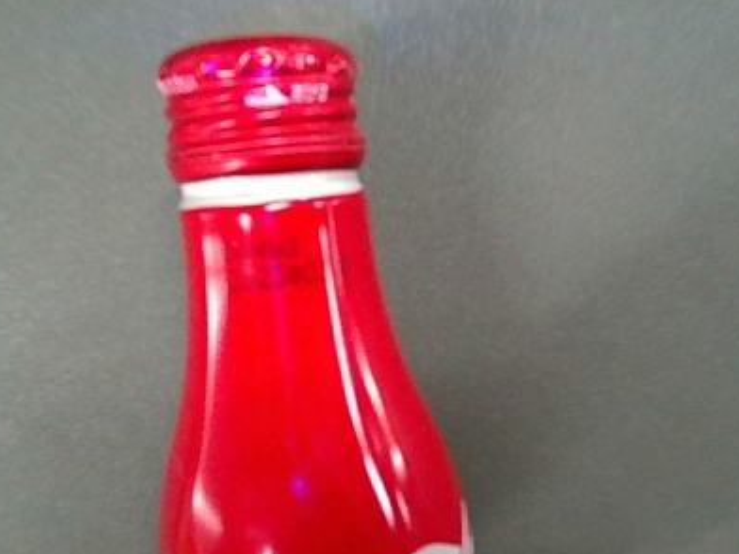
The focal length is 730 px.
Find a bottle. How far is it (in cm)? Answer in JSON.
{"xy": [315, 543], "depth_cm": 10.2}
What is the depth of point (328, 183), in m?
0.104
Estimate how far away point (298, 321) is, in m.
0.103
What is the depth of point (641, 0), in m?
0.135
